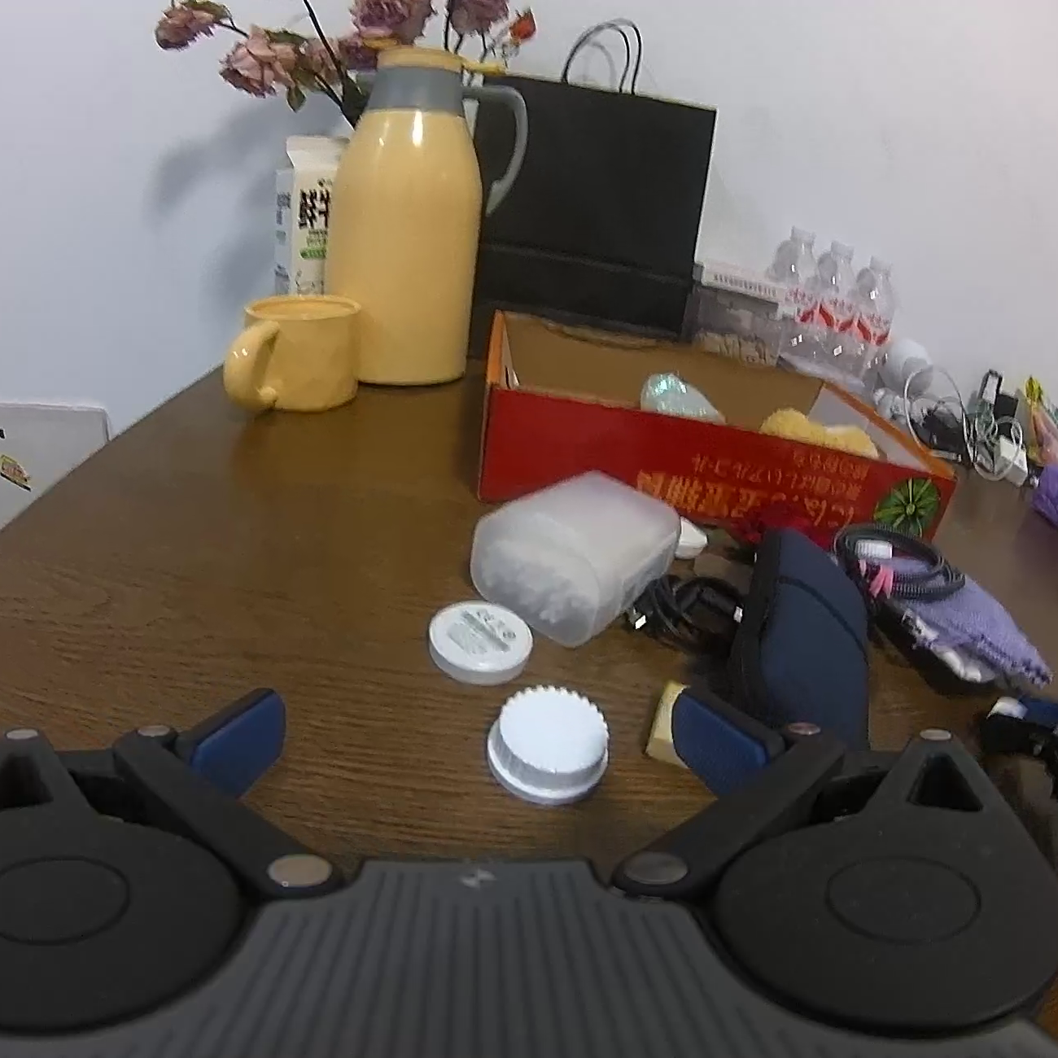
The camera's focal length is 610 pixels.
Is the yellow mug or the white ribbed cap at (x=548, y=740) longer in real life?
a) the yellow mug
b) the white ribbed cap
a
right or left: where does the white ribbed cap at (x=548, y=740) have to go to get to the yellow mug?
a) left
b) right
a
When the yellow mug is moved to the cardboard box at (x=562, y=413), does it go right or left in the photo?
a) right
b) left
a
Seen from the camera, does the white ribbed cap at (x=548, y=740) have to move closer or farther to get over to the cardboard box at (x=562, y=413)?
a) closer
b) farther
b
